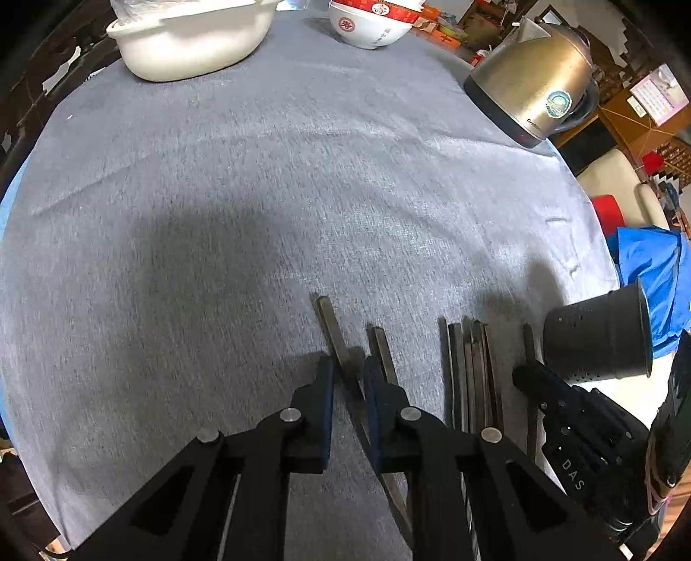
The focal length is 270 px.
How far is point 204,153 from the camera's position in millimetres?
122

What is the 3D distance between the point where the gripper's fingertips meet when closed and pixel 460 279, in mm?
85

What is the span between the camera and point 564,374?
150 millimetres

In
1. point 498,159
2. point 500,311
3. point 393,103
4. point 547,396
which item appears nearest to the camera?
point 547,396

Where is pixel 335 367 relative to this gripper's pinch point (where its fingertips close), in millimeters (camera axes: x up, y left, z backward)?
(3, 4, 16)

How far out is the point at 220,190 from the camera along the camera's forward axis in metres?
0.119

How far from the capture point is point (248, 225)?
0.119 m

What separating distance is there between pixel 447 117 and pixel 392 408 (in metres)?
0.261

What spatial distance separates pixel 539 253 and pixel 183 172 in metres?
0.278

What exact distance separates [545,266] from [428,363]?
0.164 metres

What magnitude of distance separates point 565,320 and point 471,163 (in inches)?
6.05

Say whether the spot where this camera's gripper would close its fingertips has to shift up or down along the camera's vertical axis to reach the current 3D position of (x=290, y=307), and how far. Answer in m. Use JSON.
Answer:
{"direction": "up", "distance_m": 0.030}

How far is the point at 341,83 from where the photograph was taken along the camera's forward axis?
0.173 metres

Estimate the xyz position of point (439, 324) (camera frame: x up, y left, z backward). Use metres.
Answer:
(-0.015, -0.051, -0.136)

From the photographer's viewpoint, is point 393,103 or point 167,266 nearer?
point 167,266

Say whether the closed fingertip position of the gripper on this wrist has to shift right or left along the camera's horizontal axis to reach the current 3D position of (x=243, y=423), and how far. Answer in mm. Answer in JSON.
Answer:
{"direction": "left", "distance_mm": 42}

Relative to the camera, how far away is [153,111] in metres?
0.117

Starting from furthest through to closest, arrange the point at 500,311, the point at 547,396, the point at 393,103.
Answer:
the point at 393,103
the point at 500,311
the point at 547,396

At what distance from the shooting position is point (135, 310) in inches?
3.65

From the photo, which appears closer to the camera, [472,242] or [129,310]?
[129,310]

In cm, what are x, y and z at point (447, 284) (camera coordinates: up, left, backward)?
(0.6, -5.9, -14.5)

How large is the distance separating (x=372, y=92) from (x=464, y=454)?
0.828ft

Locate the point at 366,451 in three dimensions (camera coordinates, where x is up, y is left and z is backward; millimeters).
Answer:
(-72, -10, -107)

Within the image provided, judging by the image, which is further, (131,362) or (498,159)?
(498,159)

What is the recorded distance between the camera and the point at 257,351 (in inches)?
4.18

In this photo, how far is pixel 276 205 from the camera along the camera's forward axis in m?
0.126

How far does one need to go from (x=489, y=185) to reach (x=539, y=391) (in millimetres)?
168
